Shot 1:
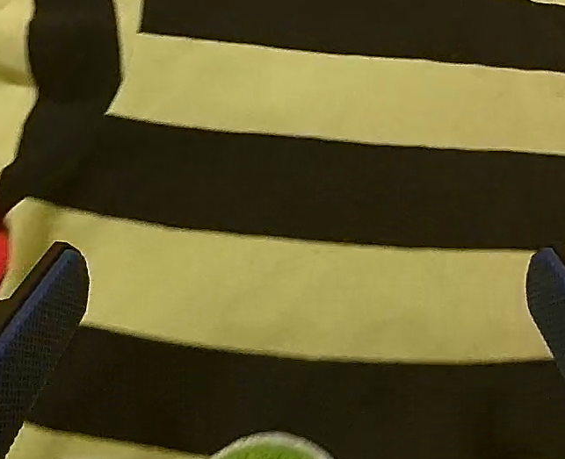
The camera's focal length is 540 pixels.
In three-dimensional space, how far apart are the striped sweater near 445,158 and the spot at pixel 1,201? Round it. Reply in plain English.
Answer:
Straight line: 17 cm.
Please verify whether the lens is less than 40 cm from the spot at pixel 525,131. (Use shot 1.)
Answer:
yes
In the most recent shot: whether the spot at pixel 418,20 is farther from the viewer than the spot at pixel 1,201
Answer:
yes
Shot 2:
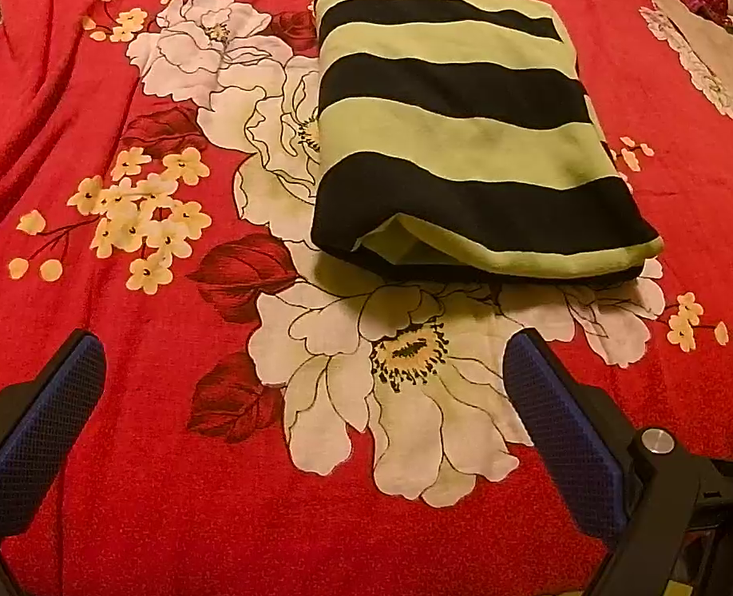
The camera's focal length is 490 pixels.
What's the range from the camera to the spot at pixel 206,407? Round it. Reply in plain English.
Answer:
The camera is 22 cm from the spot at pixel 206,407.
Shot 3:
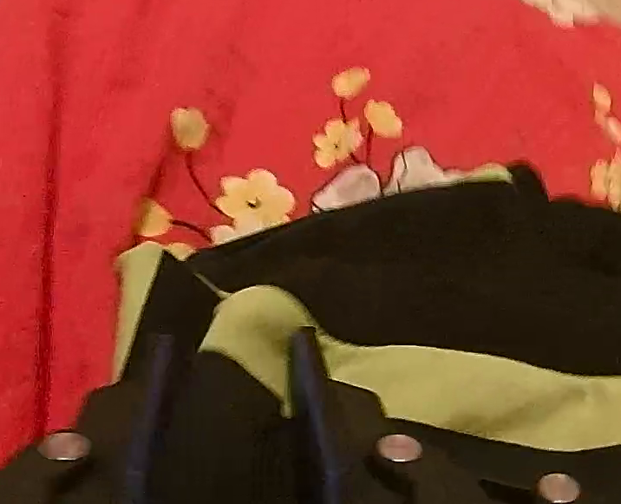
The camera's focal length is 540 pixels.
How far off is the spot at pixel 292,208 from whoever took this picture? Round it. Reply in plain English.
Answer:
About 19 cm from the camera.
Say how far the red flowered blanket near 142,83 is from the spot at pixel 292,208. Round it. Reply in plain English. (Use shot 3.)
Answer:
Straight line: 8 cm.
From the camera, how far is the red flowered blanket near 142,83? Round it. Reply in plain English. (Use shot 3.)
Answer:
Looks like 19 cm.
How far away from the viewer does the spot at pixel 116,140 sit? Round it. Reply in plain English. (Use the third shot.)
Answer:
Roughly 17 cm.
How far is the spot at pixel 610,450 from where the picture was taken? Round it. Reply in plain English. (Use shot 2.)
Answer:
Estimated at 8 cm.
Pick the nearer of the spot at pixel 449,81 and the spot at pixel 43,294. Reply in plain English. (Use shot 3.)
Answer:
The spot at pixel 43,294 is closer.
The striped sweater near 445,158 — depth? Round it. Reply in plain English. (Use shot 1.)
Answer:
Looks like 20 cm.
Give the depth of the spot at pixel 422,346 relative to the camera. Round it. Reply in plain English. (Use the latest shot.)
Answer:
The depth is 13 cm.
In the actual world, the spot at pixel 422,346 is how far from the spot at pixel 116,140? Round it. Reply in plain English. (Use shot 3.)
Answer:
Just about 12 cm.
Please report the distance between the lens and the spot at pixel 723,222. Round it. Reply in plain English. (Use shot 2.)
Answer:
Approximately 35 cm.
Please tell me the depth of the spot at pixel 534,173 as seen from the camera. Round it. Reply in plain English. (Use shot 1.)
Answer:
Depth: 20 cm.
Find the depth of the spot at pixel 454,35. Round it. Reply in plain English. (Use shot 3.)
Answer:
The camera is 28 cm from the spot at pixel 454,35.
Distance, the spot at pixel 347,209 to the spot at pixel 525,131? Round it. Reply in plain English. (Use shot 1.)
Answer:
8 cm or so.
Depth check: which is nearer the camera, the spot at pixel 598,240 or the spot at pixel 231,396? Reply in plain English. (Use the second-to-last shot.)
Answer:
The spot at pixel 231,396 is closer.
